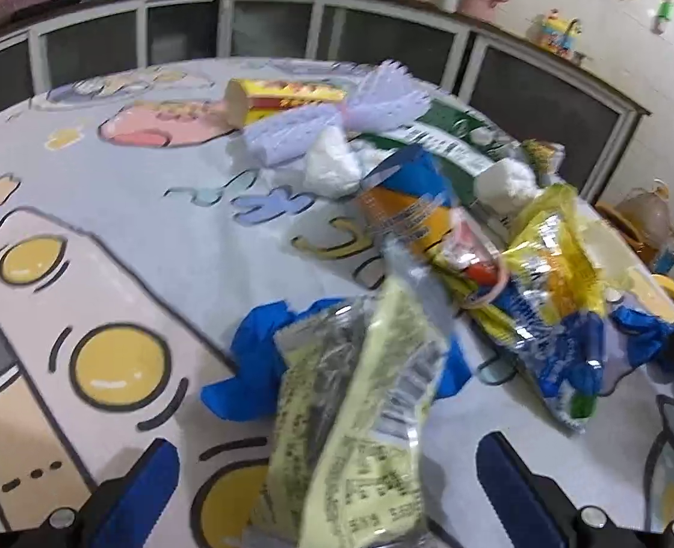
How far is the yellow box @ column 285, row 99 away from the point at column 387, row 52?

Close to 1214 millimetres.

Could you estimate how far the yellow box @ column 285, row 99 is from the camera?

Roughly 299 millimetres from the viewpoint.

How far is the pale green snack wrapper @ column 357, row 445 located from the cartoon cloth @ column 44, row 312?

I'd say 161 millimetres.

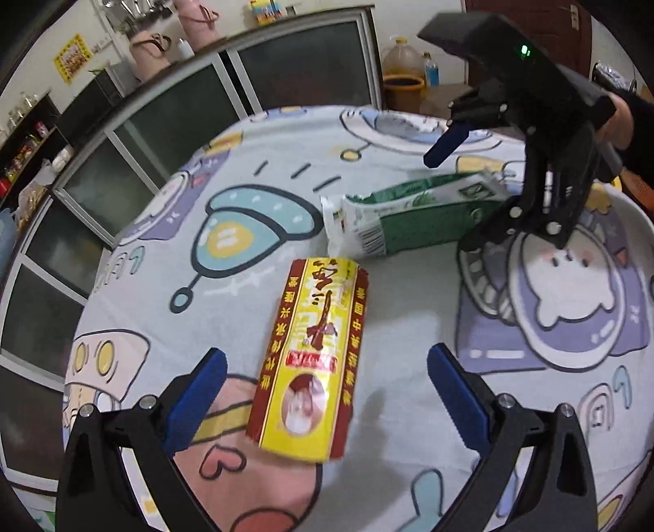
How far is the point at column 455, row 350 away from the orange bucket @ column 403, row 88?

Close to 1349 millimetres.

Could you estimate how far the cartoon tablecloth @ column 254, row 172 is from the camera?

Roughly 300 millimetres from the viewpoint.

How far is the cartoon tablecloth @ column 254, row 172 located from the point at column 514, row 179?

I'd say 324 millimetres.

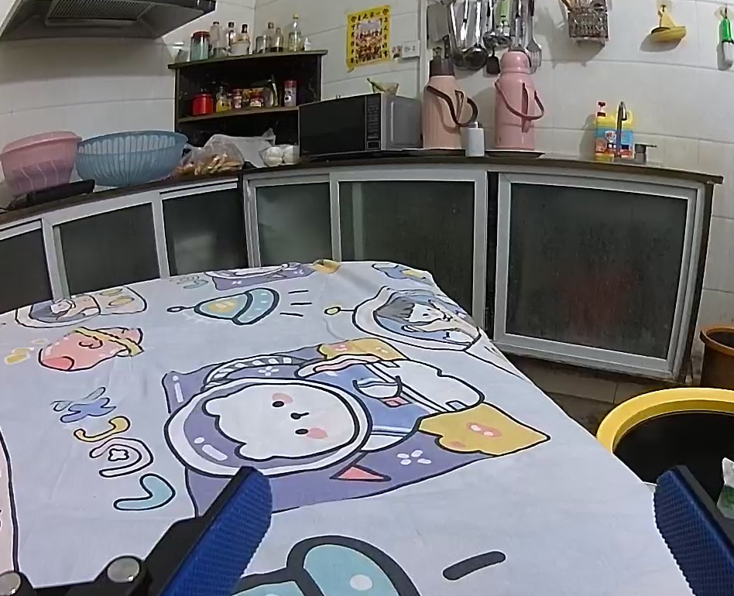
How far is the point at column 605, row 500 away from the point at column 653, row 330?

Close to 1219 millimetres.

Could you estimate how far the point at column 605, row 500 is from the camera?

Roughly 230 millimetres from the viewpoint.

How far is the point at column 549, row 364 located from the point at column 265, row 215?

I'd say 1309 millimetres.

